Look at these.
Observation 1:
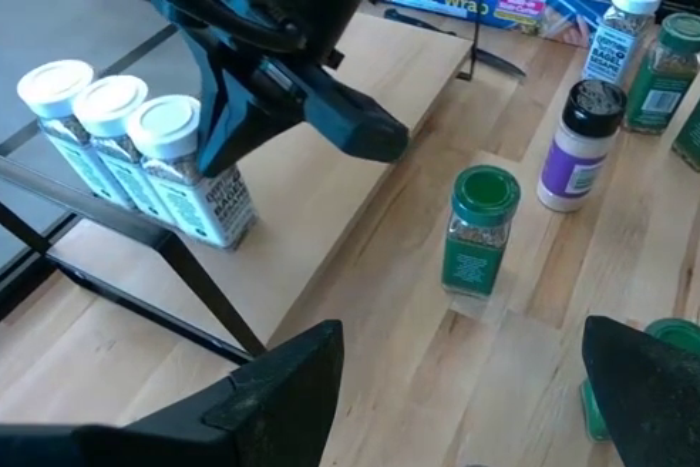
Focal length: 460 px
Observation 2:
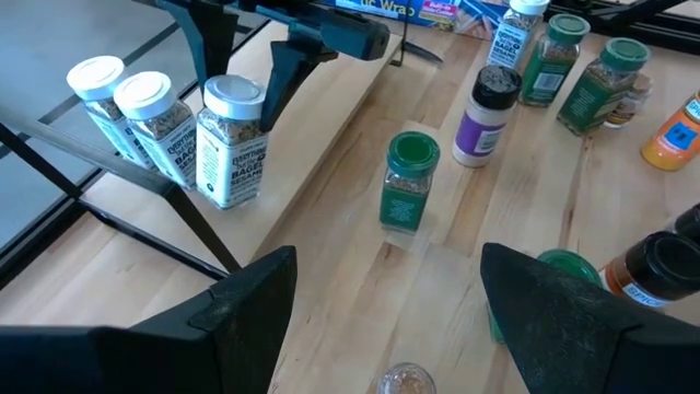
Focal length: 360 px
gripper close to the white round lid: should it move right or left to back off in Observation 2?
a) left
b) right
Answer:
b)
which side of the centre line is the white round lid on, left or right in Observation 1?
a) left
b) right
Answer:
a)
